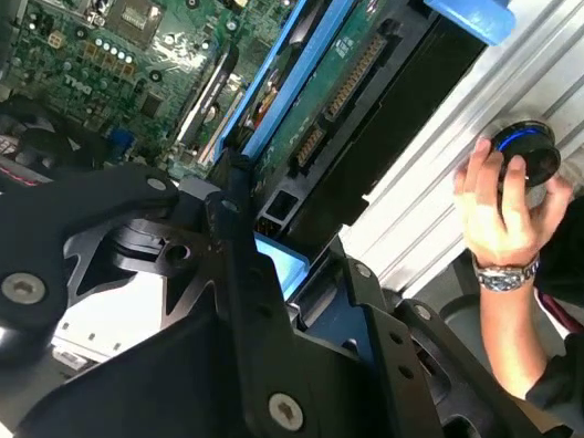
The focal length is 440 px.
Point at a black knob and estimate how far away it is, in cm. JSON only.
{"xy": [527, 154], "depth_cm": 41.0}
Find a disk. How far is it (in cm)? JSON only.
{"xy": [356, 81], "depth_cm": 11.2}
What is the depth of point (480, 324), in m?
0.648
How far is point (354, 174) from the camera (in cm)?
12.1
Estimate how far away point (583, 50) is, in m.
0.406
